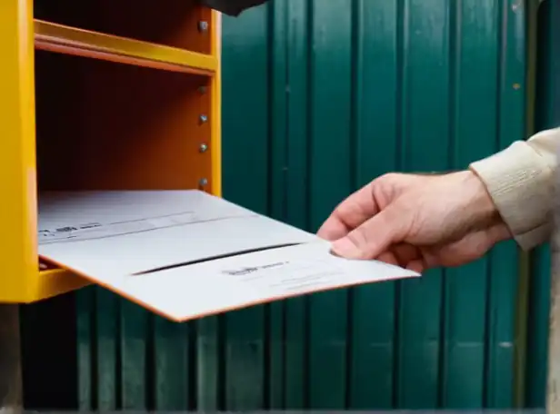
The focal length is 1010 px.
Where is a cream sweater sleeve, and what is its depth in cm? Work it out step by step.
Location: (524, 185)
Opposite edges: (524, 141), (524, 249)
Span in pixels = 249 − 141 = 108 px
True span ≈ 9.5 cm
Distance from the camera = focal length × true span ÷ span in pixels = 1010 × 9.5 ÷ 108 = 88.8 cm
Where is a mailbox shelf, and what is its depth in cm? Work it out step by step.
Location: (119, 50)
Opposite edges: (35, 34), (215, 66)
Span in pixels = √((215 − 35)² + (66 − 34)²) = 183 px
True span ≈ 15.3 cm
Distance from the camera = focal length × true span ÷ span in pixels = 1010 × 15.3 ÷ 183 = 84.4 cm
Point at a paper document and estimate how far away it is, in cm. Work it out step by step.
Location: (191, 252)
Opposite edges: (38, 231), (417, 274)
Span in pixels = √((417 − 38)² + (274 − 231)²) = 381 px
True span ≈ 30.8 cm
Distance from the camera = focal length × true span ÷ span in pixels = 1010 × 30.8 ÷ 381 = 81.6 cm
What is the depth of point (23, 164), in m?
0.738
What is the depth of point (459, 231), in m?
0.921
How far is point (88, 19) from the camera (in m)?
1.024
